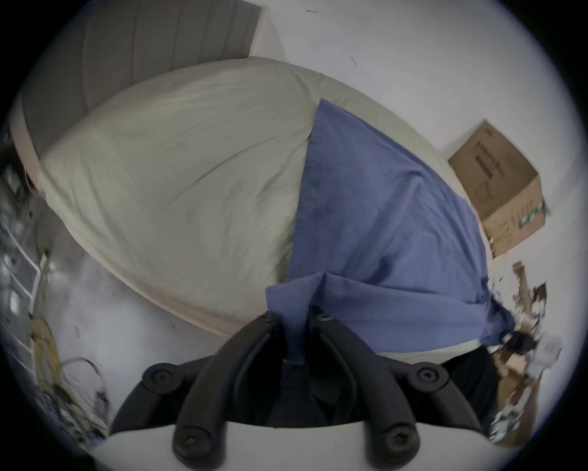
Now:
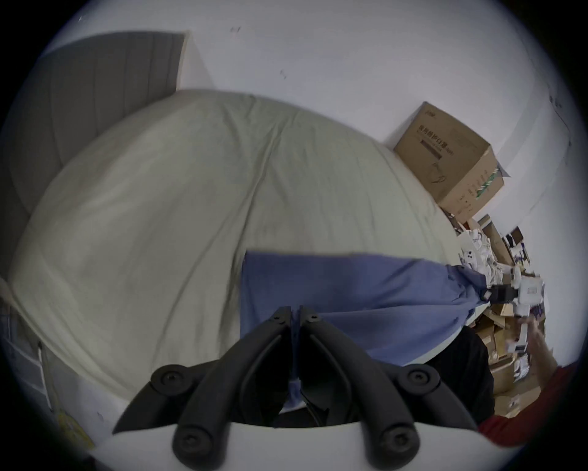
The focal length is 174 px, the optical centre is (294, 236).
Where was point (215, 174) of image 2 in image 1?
[286, 106]
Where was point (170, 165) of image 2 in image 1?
[245, 92]
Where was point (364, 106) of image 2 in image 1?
[426, 109]
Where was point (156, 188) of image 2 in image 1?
[230, 100]
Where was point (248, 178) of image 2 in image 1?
[316, 117]
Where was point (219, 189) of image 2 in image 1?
[289, 114]
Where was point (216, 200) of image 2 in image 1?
[286, 119]
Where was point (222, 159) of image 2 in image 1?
[294, 100]
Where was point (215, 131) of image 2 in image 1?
[288, 84]
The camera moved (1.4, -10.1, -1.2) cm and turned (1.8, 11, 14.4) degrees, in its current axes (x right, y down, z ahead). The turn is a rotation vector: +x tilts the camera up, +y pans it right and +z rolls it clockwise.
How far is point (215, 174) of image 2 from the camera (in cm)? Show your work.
In image 1: (286, 106)
Lens distortion: too large to triangulate
Depth by eye ≈ 25.5 cm
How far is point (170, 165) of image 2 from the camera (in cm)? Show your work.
In image 1: (245, 92)
Lens distortion: too large to triangulate
Depth by eye ≈ 23.3 cm
